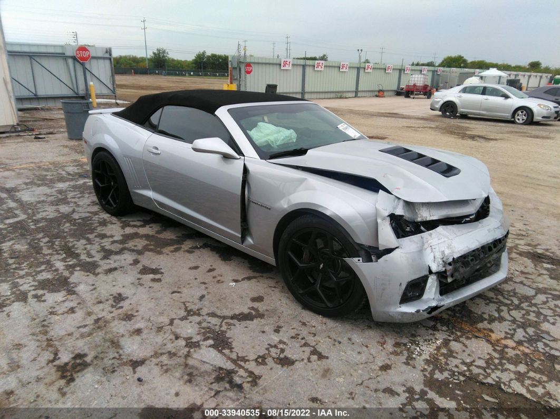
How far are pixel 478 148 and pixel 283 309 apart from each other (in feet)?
28.4

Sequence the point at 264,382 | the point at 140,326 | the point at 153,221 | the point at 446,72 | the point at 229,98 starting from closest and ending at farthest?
the point at 264,382
the point at 140,326
the point at 229,98
the point at 153,221
the point at 446,72

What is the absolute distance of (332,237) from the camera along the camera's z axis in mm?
2559

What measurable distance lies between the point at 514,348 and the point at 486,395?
54 cm

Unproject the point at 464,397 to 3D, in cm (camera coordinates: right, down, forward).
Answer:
(100, 103, 213)

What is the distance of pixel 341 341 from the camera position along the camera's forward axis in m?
2.55

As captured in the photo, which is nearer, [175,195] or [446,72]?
[175,195]

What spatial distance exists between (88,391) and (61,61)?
1689cm

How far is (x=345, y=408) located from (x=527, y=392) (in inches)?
40.8

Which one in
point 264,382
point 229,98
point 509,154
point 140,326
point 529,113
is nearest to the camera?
point 264,382

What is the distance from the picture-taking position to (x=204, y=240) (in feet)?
13.3

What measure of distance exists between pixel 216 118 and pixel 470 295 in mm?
2420

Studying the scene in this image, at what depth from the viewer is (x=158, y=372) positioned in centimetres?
226

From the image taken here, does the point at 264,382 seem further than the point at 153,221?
No

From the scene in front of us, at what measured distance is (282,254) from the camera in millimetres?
2877

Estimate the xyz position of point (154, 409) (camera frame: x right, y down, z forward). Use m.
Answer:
(-0.64, 1.03, 2.01)

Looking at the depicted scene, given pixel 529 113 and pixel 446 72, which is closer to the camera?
pixel 529 113

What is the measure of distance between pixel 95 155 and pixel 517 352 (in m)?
4.55

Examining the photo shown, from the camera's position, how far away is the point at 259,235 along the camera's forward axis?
3.09 m

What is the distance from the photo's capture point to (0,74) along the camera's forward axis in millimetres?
9234

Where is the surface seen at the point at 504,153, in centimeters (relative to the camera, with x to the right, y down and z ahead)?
(526, -131, 915)

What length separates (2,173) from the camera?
20.8 feet

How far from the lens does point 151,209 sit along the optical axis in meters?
4.10
